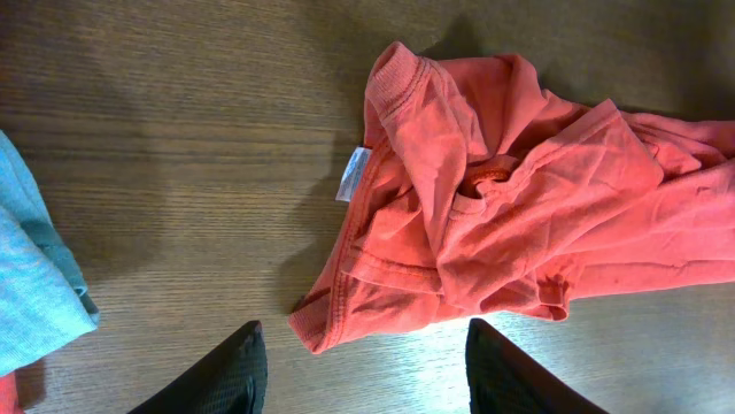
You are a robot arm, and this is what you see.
> please estimate depth for the grey cloth @ [35, 288]
I need it in centimeters.
approximately 13.9 cm
> aim check on the grey cloth @ [35, 288], tolerance 5 cm
Reply YES or NO.
NO
